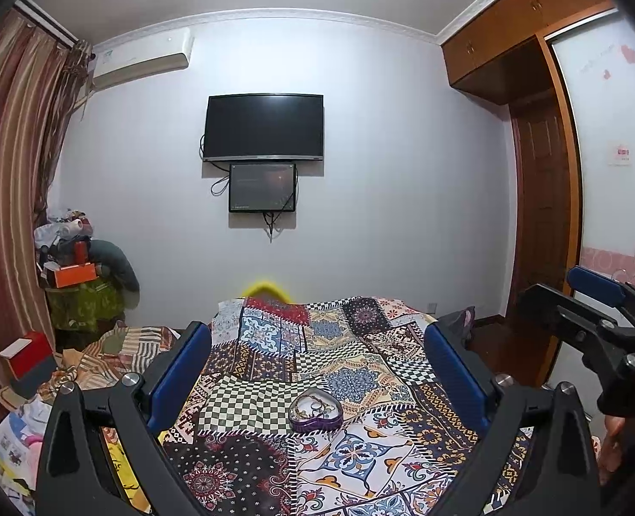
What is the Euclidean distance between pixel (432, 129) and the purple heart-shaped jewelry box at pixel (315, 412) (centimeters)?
191.7 cm.

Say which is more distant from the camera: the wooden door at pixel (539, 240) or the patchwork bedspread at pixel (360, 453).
The wooden door.

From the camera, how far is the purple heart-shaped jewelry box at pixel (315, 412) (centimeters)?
43.4 cm.

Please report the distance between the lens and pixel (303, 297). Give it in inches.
66.7 in.

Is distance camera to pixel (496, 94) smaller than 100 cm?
No.

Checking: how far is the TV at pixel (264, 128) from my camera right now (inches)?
55.4 in.

